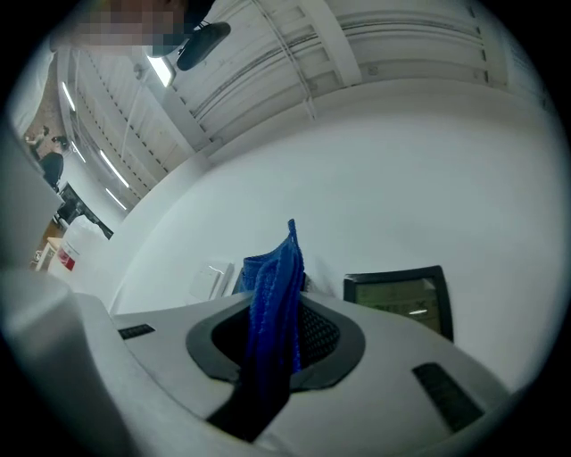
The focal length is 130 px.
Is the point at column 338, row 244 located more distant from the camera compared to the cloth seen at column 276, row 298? Yes
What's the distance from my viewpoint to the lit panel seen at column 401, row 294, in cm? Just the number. 7.6
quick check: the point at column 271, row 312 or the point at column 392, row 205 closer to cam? point at column 271, row 312
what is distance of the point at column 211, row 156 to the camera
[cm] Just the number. 131.6
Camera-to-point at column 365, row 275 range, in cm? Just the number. 10.0
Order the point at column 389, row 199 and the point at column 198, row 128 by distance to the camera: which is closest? point at column 389, row 199
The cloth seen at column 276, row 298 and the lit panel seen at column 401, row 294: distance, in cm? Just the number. 9.3
